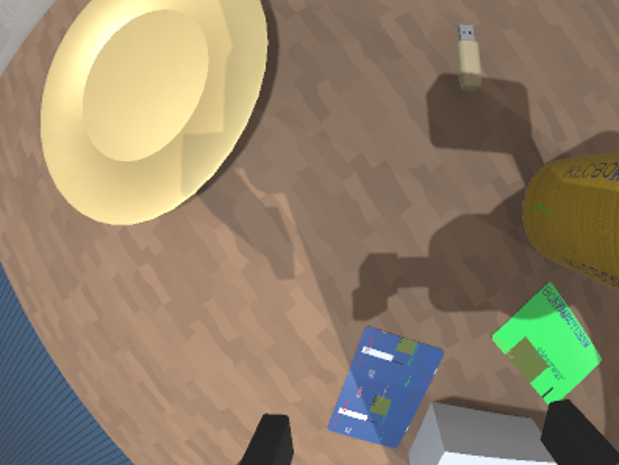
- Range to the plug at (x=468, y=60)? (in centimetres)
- I'd estimate 16.9 centimetres.
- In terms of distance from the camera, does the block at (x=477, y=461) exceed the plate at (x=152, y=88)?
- no
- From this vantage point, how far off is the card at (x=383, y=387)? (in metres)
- The depth is 0.211 metres.
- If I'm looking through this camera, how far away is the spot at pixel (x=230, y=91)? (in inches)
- Roughly 7.7 inches.
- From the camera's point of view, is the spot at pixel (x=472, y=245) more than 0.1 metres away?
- yes
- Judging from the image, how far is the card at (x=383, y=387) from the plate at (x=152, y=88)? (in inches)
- Somewhere around 9.9 inches.
